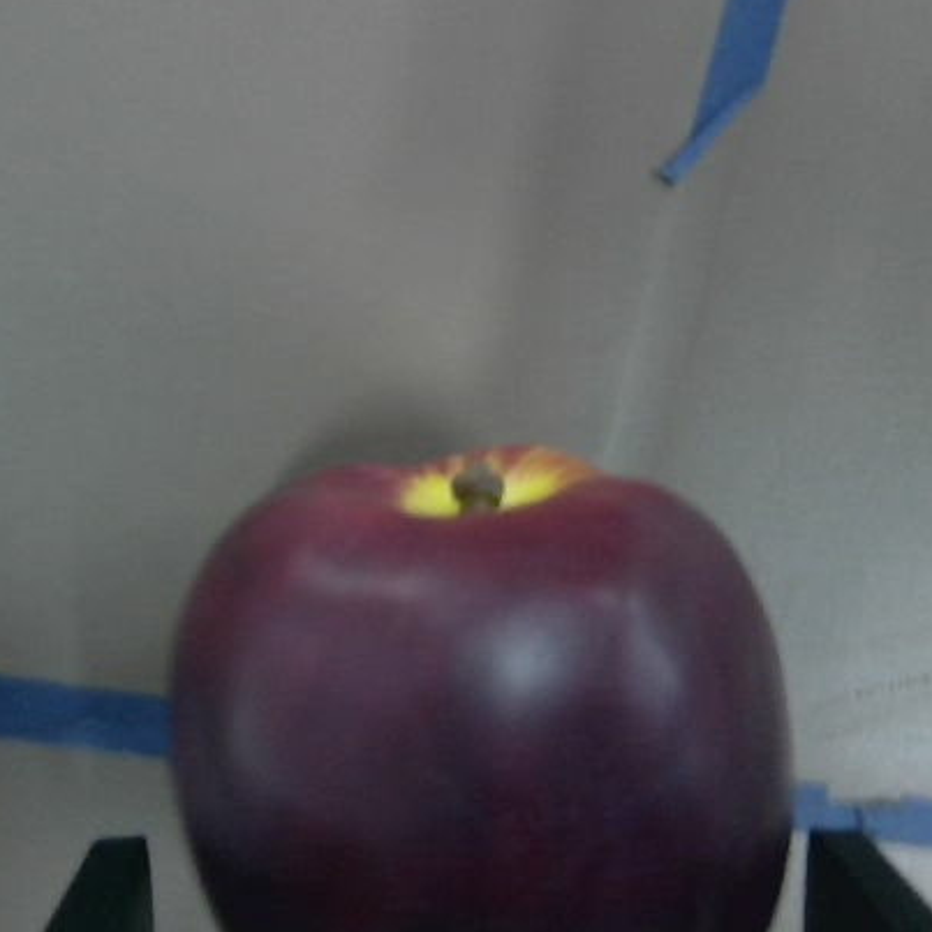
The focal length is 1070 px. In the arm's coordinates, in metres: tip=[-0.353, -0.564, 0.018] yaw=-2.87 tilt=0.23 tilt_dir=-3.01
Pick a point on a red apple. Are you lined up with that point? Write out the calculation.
Red apple: at (482, 713)
Where the gripper would land: (471, 858)
Error right in the image ≈ -0.006 m
Error up in the image ≈ 0.034 m
Image right, in the arm's axes = (cos(yaw), sin(yaw)) = (cos(-2.87), sin(-2.87)) = (-0.963, -0.268)
Image up, in the arm's axes = (-sin(yaw), cos(yaw)) = (0.268, -0.963)
Move = error right * image right + error up * image up = -0.006 * (-0.963, -0.268) + 0.034 * (0.268, -0.963) = (0.015, -0.031) m
Target = tip + move = (-0.353, -0.564) + (0.015, -0.031) = (-0.338, -0.595) m
Length of the move = sqrt(0.015^2 + (-0.031)^2) = 0.034 m
Lined up (within 0.02 m)? 0.034 >= 0.02, so no
